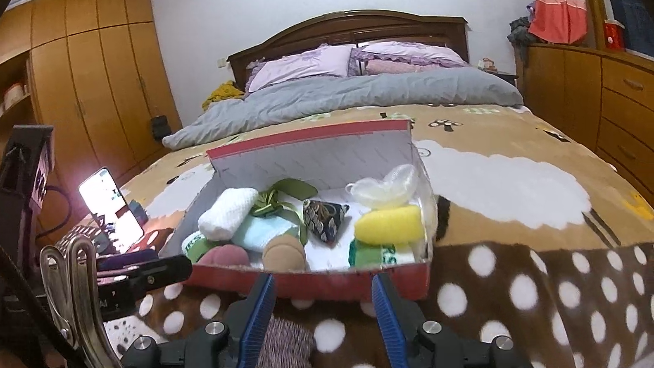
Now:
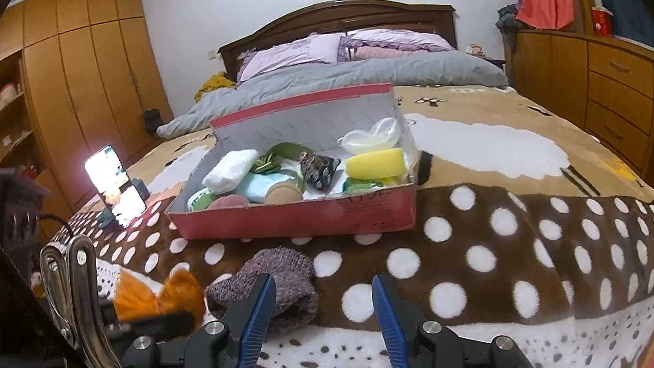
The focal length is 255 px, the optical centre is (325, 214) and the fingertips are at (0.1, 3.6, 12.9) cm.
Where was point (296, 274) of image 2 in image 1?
[294, 356]
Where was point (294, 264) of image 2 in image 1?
[294, 341]
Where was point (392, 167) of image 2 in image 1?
[408, 232]
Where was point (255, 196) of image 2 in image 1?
[254, 246]
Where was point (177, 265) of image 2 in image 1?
[171, 313]
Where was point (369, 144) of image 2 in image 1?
[383, 197]
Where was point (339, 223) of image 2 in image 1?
[344, 292]
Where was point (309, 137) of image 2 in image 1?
[315, 174]
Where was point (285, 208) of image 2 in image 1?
[285, 276]
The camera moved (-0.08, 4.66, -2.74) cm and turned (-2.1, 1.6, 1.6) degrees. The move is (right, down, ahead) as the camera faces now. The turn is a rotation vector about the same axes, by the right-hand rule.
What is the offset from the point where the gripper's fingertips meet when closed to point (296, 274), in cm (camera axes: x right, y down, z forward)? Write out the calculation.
In image 1: (294, 356)
Lens distortion: too large to triangulate
Depth by eye ≈ 18.1 cm
Right of the camera ≈ -2.2 cm
Down from the camera ≈ 4.4 cm
From the fingertips = (right, down, depth) − fingertips = (-2.2, 4.4, 18.1) − (0.1, 3.6, 12.9) = (-2.3, 0.8, 5.2) cm
Between the fingers? no
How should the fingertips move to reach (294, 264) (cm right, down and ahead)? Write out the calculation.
In image 1: (294, 341)
Lens distortion: too large to triangulate
Depth by eye ≈ 19.3 cm
Right of the camera = (x − centre x) × depth / focal length = (294 − 325) × 19.3 / 255 = -2.3 cm
Down from the camera = (y − centre y) × depth / focal length = (264 − 214) × 19.3 / 255 = 3.8 cm
From the fingertips = (right, down, depth) − fingertips = (-2.3, 3.8, 19.3) − (0.1, 3.6, 12.9) = (-2.4, 0.2, 6.4) cm
Between the fingers? no
